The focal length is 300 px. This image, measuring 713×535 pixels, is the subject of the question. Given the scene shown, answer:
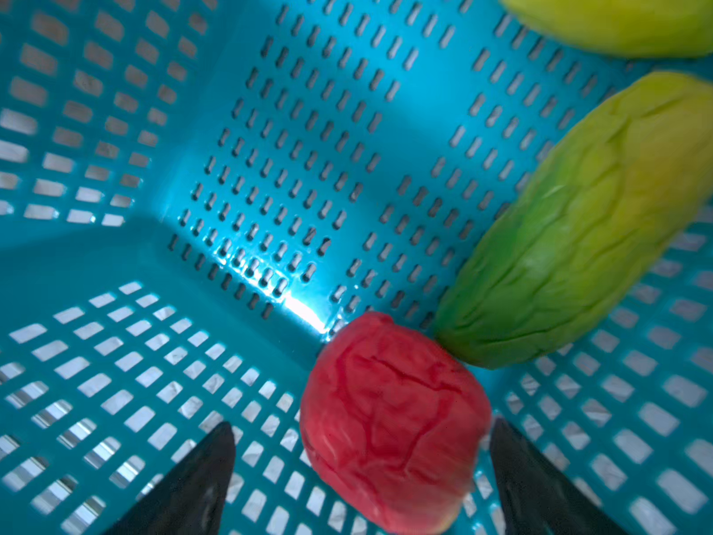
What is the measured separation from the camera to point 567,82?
12.8cm

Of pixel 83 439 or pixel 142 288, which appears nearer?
pixel 83 439

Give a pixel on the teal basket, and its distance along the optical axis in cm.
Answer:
[80,138], 12.7 cm

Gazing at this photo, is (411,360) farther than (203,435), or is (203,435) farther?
(203,435)

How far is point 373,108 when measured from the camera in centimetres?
14.1

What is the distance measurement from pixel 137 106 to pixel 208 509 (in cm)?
15.3

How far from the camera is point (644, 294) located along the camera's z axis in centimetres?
10.9

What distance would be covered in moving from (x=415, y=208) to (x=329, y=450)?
0.10 meters

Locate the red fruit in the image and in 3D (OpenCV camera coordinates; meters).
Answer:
[393,417], at (0.012, 0.044, 0.094)

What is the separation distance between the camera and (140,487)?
0.362ft

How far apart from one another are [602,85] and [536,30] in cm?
3.7

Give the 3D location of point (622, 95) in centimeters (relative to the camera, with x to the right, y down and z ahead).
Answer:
(8.6, -5.2, 9.4)

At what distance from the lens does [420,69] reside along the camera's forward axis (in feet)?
0.45

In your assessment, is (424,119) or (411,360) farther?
(424,119)

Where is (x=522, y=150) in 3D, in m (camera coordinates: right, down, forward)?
(0.076, -0.050, 0.134)

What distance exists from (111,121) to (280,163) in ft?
0.23

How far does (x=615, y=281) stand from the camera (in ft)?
0.31

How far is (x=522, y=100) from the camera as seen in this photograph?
131mm

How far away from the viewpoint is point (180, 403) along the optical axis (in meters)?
0.13
